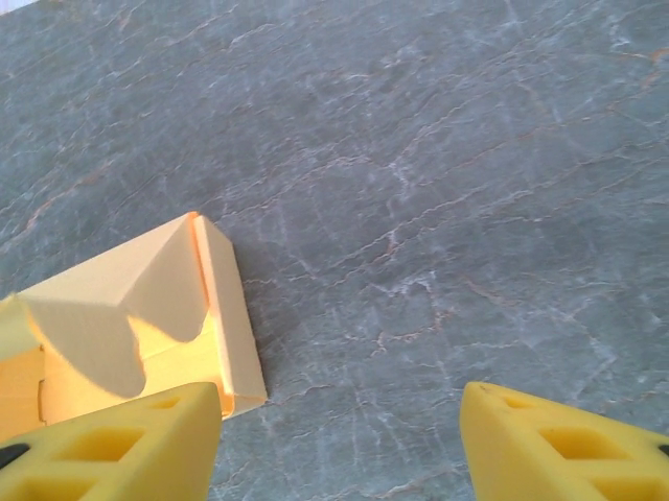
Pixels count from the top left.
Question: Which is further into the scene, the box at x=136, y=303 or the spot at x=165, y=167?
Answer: The spot at x=165, y=167 is deeper.

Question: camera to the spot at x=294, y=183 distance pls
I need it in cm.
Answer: It's 26.4 centimeters away.

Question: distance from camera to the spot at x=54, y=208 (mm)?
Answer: Roughly 326 millimeters.

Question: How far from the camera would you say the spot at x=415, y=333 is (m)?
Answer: Depth: 0.211 meters.

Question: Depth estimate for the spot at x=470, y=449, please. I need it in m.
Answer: Somewhere near 0.087 meters.

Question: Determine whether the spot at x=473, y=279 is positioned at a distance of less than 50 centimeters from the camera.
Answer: yes

